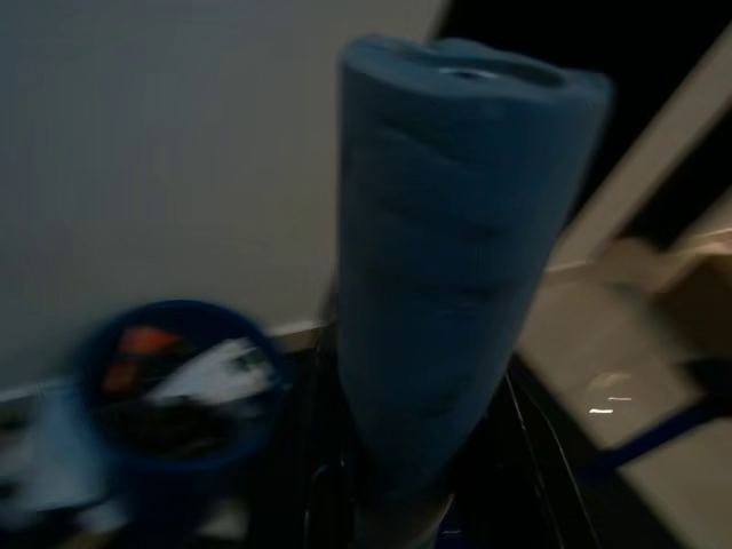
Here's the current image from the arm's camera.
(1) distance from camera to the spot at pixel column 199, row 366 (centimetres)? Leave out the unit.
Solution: 65.3
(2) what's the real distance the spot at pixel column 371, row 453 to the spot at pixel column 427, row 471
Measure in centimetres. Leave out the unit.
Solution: 1.0
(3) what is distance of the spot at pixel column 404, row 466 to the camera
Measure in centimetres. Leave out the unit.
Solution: 6.9
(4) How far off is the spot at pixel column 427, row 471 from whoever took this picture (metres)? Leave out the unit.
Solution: 0.071
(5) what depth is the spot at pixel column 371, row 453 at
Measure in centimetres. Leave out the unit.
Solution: 6.8
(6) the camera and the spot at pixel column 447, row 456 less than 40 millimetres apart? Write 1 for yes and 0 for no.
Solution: 0
